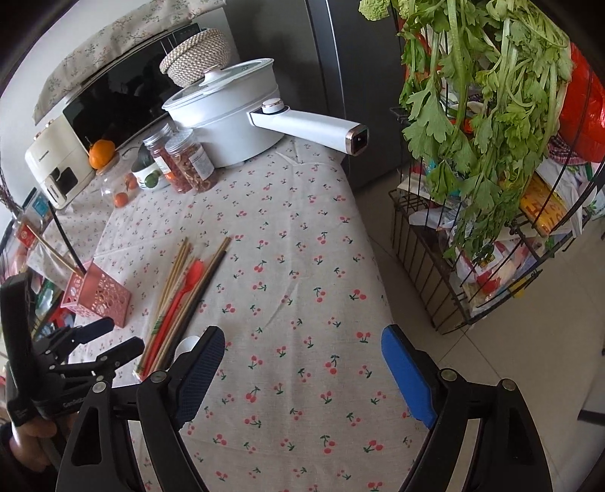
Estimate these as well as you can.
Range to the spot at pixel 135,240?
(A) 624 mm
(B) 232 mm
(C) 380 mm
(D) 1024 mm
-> (C)
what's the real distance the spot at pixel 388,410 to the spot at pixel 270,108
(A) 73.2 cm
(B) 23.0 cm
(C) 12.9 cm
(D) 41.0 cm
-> (D)
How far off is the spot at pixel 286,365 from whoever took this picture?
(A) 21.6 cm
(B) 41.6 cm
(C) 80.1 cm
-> (A)
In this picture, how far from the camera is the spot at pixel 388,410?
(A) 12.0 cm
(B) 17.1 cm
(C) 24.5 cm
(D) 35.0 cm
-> (B)
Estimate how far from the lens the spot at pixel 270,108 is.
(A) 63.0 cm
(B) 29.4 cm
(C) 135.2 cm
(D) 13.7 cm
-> (B)
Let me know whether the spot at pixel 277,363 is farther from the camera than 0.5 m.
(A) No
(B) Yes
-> (A)
